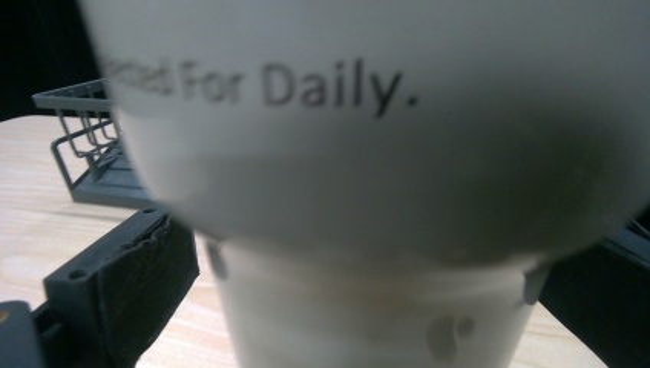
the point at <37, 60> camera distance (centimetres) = 117.1
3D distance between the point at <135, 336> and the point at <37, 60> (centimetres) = 154.4
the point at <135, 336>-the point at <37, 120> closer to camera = point at <135, 336>
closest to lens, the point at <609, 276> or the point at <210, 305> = point at <609, 276>
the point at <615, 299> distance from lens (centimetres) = 6.5
